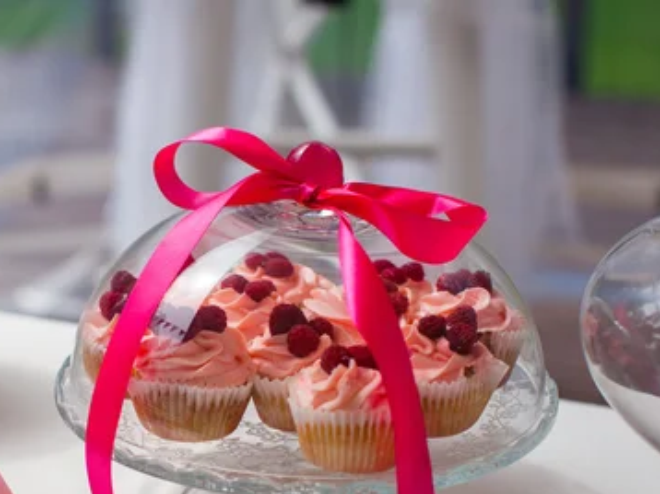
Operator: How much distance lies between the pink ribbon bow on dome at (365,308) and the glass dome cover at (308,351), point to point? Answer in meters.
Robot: 0.055 m
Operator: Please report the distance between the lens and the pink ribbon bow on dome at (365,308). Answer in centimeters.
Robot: 102.2 cm
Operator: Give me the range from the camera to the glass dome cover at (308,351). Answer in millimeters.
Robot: 1065 mm
